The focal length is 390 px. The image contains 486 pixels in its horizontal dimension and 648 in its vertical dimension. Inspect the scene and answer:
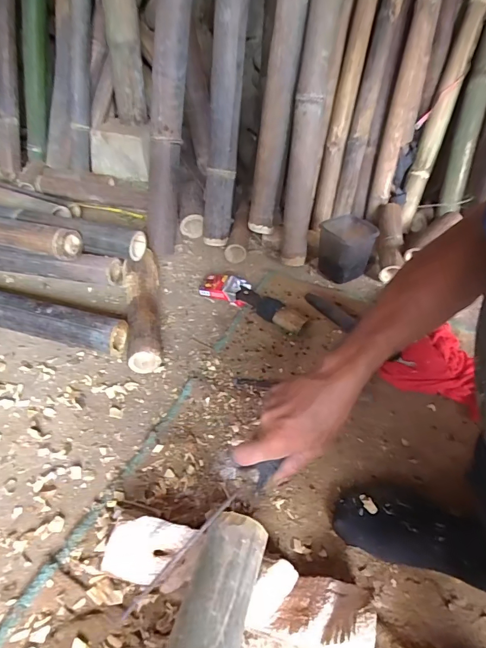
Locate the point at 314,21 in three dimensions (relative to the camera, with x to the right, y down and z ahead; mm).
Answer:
(147, -625, 819)

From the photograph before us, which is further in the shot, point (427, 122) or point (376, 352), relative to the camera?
point (427, 122)

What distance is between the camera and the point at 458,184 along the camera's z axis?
3.570ft

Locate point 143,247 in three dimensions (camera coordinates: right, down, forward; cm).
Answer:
(-22.2, -16.8, 86.6)

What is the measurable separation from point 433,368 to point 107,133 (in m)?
1.20

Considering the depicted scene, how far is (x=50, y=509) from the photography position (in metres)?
0.52

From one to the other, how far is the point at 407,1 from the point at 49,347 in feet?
3.94

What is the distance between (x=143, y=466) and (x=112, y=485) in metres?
0.05

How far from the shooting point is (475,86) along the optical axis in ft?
3.32

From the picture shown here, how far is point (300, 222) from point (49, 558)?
30.70 inches

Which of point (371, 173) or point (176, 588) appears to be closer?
point (176, 588)

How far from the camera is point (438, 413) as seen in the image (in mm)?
656

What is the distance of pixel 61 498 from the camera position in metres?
0.53

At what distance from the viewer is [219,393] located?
67.1 centimetres

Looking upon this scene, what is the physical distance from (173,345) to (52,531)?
36.4 cm

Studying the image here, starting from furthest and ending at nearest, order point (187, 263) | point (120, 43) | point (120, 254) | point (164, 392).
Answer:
1. point (120, 43)
2. point (187, 263)
3. point (120, 254)
4. point (164, 392)

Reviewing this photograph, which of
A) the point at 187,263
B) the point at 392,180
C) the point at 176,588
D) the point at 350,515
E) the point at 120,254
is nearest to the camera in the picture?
the point at 176,588

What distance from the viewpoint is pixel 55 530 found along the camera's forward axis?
495 millimetres

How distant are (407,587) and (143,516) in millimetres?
332

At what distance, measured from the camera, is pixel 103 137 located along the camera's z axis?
127.0 cm

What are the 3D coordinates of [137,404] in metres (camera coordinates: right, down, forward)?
(-0.179, 0.136, 0.652)

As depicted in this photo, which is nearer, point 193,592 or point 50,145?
point 193,592

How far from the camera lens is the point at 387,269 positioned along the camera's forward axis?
35.17 inches
